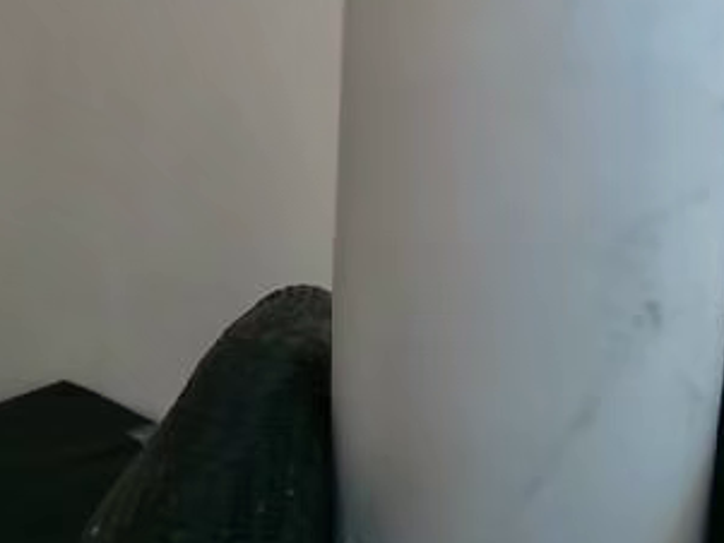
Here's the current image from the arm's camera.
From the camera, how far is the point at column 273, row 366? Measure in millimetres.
Roughly 76 millimetres.
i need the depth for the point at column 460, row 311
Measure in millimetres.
Roughly 62 millimetres.
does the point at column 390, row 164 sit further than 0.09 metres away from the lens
No.
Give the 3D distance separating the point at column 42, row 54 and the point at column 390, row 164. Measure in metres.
Roughly 0.825 metres.
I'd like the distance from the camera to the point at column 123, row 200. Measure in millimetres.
Roughly 821 millimetres.
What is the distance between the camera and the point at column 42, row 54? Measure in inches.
Roughly 32.4 inches.
